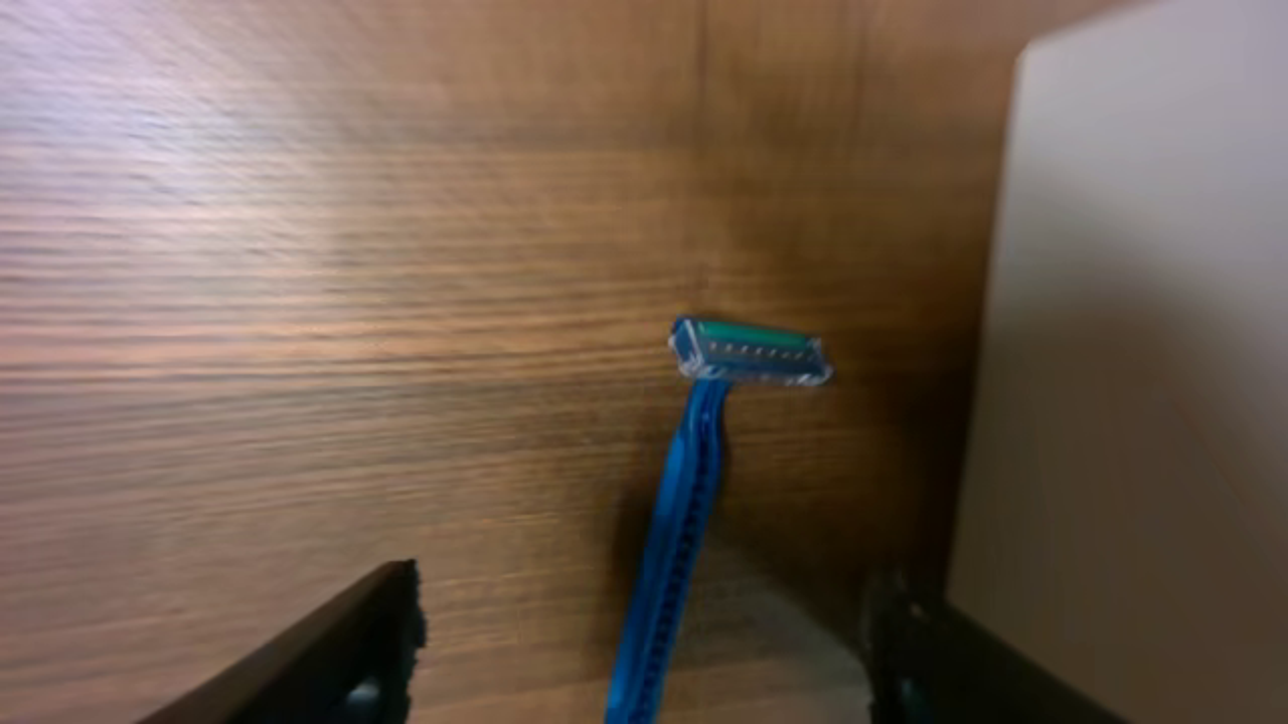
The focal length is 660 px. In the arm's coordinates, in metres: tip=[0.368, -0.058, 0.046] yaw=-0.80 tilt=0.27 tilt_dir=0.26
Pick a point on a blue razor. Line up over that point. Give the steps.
Blue razor: pixel (731, 352)
Spot straight below the gripper: (604, 450)
Gap right in the image ≈ 0.028 m
Gap up in the image ≈ 0.024 m
Image right, in the arm's axes = (cos(yaw), sin(yaw)) = (cos(-0.80), sin(-0.80)) = (0.697, -0.717)
Image up, in the arm's axes = (-sin(yaw), cos(yaw)) = (0.717, 0.697)
Move = gap right × image right + gap up × image up = 0.028 × (0.697, -0.717) + 0.024 × (0.717, 0.697) = (0.037, -0.003) m
Target = tip + move = (0.368, -0.058) + (0.037, -0.003) = (0.405, -0.061) m
Length of the move = √(0.037² + (-0.003)²) = 0.037 m
Already lined up (within 0.02 m)? 0.037 ≥ 0.02, so no
